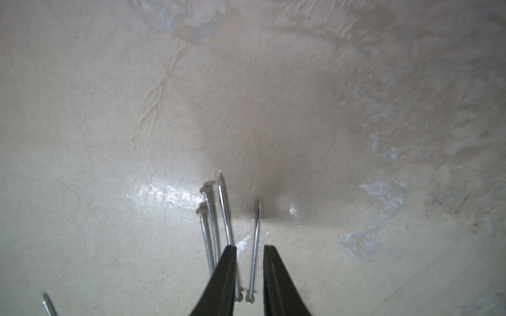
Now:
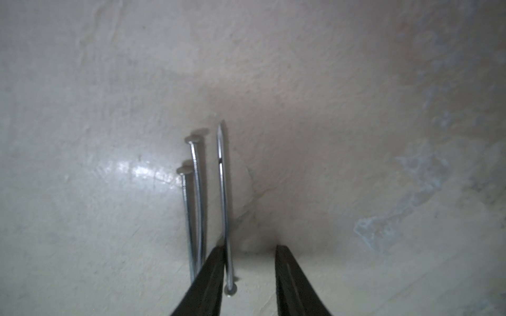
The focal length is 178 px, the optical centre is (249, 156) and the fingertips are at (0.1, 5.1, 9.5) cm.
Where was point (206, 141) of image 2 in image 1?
[214, 188]
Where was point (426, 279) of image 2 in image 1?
[414, 282]
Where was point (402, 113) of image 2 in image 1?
[357, 153]
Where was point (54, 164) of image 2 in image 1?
[116, 213]
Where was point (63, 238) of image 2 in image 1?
[122, 263]
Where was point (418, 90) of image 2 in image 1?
[366, 136]
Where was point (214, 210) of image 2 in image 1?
[224, 236]
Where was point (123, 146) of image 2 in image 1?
[160, 197]
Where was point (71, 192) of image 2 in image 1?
[127, 231]
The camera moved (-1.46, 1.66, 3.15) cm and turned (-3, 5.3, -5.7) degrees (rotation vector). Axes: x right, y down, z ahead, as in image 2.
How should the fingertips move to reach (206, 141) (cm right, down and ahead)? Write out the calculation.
Match in image 1: (214, 188)
Lens distortion: small, but non-square pixels can throw off triangulation
Depth ≈ 7.8 cm
Right of the camera = (x - centre x) · depth / focal length = (206 - 249) · 7.8 / 178 = -1.9 cm
Down from the camera = (y - centre y) · depth / focal length = (141 - 156) · 7.8 / 178 = -0.7 cm
From the fingertips = (right, down, depth) - fingertips = (-1.9, -0.7, 7.8) - (0.1, 5.1, 9.5) = (-2.0, -5.8, -1.7) cm
Between the fingers? no
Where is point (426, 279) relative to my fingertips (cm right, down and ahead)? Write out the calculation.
Match in image 1: (414, 282)
Lens distortion: small
With the camera's turn undone = (414, 282) rotated by (3, -5.3, 5.7) degrees = (370, 273)
Shift in x = 370 - 426 = -56 px
Pixels from centre = 370 - 249 = 121 px
Depth = (focal length · move right - pixels from centre · move ahead) / shift = (178 · (-1.46) - 121 · 3.15) / (-56) = (-259.88 - 381.15) / (-56) = -641.03 / (-56) = 11.4 cm
Right of the camera ≈ 11.4 cm
Down from the camera ≈ 7.4 cm
From the fingertips = (right, down, depth) - fingertips = (11.4, 7.4, 11.4) - (0.1, 5.1, 9.5) = (11.3, 2.3, 1.9) cm
Between the fingers? no
